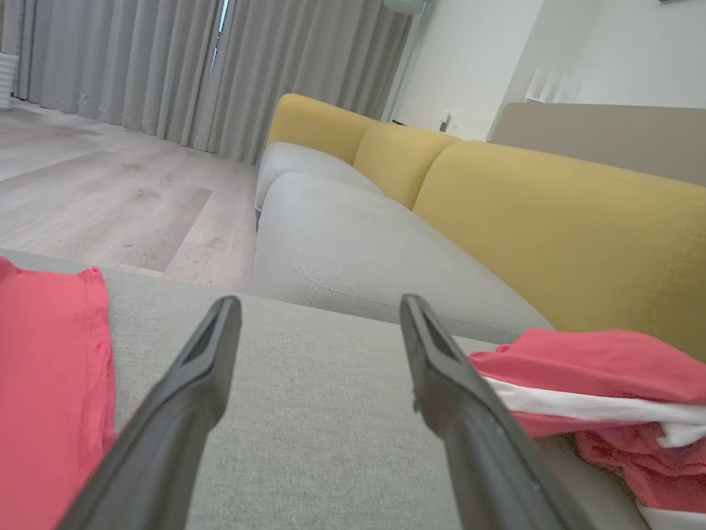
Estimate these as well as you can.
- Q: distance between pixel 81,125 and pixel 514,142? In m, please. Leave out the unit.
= 2.89
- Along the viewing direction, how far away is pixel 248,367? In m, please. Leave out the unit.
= 0.30
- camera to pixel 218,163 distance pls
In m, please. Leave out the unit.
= 3.04
